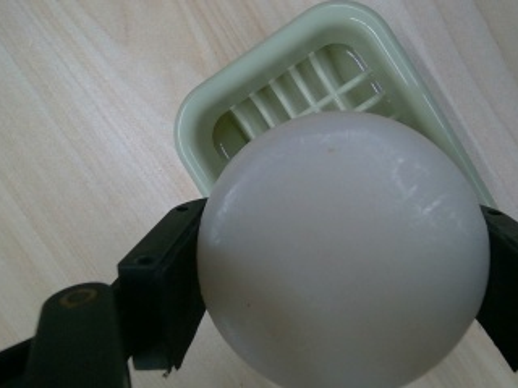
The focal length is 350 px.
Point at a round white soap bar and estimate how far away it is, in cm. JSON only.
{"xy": [343, 238], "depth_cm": 7.2}
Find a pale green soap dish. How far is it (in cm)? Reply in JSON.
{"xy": [329, 65], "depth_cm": 13.3}
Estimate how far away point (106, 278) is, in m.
0.168
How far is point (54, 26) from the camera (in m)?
0.156
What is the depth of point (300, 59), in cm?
12.3
